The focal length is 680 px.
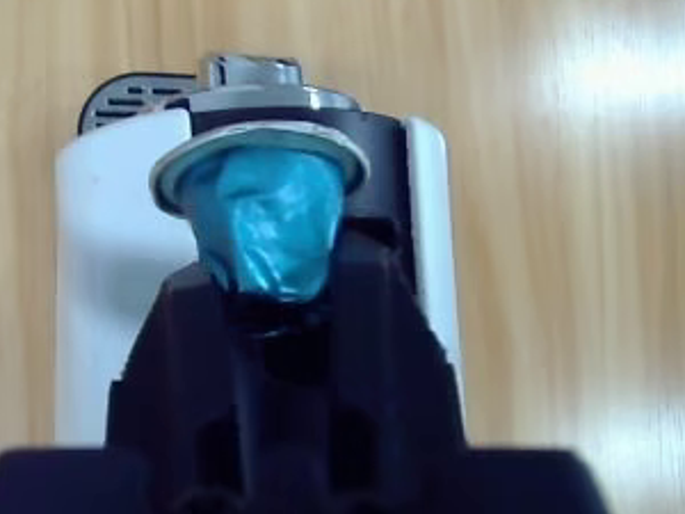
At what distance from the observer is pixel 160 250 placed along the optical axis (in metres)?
0.137

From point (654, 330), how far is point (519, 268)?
111 millimetres

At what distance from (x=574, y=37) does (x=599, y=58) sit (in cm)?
2.3

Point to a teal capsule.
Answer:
(268, 225)

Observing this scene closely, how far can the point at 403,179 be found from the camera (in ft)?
0.515

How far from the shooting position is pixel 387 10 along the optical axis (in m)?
0.406

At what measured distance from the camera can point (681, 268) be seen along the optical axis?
0.477 m

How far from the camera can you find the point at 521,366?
0.421 meters

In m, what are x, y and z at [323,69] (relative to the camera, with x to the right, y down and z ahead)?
(-0.011, -0.105, 0.387)

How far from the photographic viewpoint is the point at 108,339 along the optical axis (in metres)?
0.142

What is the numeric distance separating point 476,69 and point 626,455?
262 mm

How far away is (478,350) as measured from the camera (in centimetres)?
41.0

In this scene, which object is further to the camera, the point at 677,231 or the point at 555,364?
the point at 677,231

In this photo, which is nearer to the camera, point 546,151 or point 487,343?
point 487,343

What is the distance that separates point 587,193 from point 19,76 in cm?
34.2

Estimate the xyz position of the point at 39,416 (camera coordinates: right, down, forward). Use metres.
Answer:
(-0.145, 0.077, 0.311)

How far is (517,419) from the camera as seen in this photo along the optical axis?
1.364 ft

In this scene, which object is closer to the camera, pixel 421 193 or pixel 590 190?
pixel 421 193
